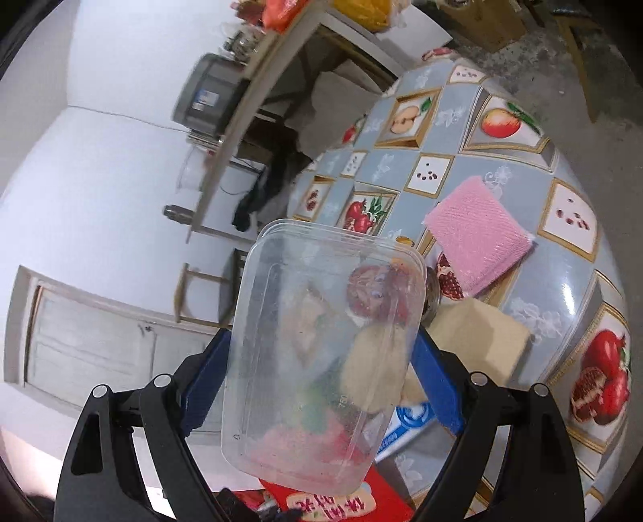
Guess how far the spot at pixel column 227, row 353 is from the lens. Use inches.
3.9 in
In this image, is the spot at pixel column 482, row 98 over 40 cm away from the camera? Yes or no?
no
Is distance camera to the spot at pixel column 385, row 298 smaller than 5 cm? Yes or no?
no
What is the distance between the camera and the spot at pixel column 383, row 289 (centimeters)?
10.2 cm
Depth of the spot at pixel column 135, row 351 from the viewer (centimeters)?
137.5 cm
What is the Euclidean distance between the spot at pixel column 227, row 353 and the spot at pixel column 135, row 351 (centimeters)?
193.1 cm
